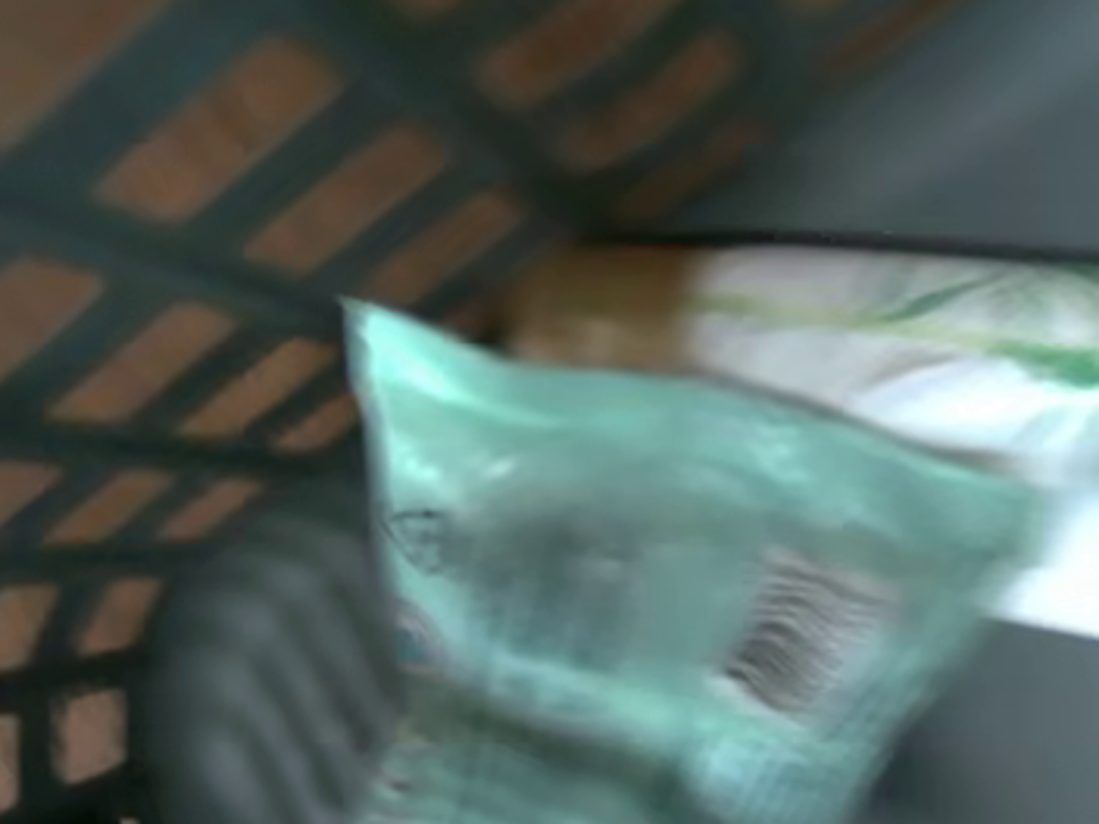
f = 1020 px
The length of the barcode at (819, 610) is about 2 centimeters.
